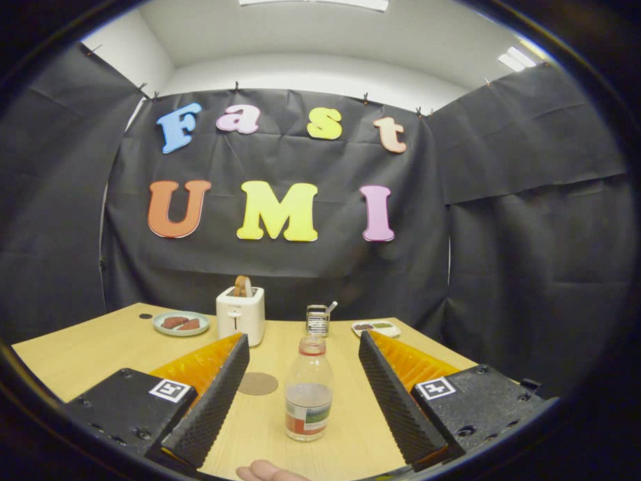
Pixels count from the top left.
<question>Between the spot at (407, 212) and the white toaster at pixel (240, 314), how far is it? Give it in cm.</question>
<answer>about 95.4 cm</answer>
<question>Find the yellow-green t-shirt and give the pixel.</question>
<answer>I can't spot any yellow-green t-shirt.</answer>
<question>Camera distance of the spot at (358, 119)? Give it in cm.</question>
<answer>about 114.2 cm</answer>
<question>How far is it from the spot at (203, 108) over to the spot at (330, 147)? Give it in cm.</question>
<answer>about 78.4 cm</answer>
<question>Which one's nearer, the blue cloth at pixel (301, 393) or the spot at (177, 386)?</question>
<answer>I'd need a view that shows the blue cloth, and this one doesn't.</answer>
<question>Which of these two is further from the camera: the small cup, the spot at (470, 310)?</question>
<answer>the spot at (470, 310)</answer>
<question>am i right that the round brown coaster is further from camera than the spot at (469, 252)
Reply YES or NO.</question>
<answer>NO</answer>
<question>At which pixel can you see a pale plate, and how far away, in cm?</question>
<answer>(181, 324), 58.6 cm</answer>
